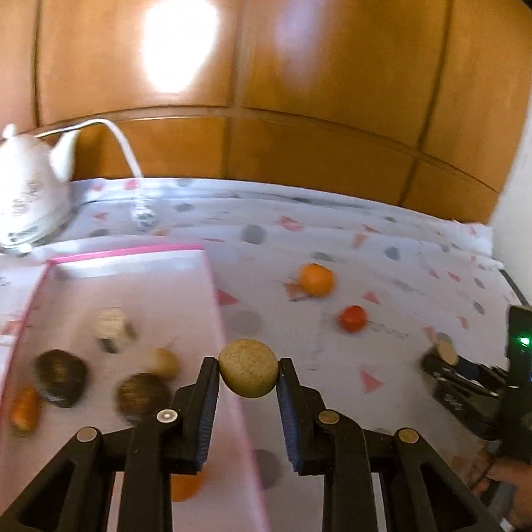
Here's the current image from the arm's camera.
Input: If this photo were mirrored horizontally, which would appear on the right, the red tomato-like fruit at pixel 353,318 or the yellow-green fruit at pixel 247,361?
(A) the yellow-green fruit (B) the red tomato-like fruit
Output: A
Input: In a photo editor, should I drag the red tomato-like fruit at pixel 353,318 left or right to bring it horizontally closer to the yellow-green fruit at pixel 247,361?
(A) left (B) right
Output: A
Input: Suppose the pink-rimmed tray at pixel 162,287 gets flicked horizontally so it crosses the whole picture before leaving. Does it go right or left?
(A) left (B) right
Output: B
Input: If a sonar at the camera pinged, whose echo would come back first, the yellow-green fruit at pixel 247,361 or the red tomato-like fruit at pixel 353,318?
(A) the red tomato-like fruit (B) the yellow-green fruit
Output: B
